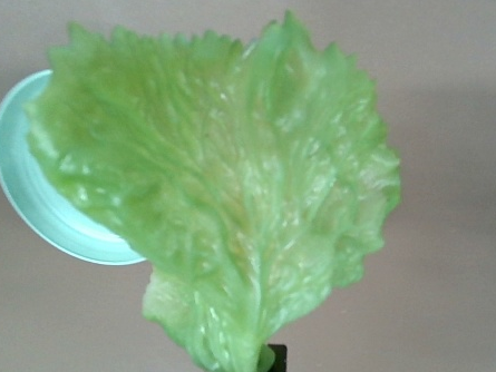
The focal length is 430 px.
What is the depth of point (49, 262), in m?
0.495
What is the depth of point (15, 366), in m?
0.575
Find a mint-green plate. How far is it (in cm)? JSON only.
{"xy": [47, 212], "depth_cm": 44.9}
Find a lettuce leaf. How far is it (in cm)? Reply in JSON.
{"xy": [237, 160], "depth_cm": 12.5}
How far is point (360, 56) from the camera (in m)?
0.362
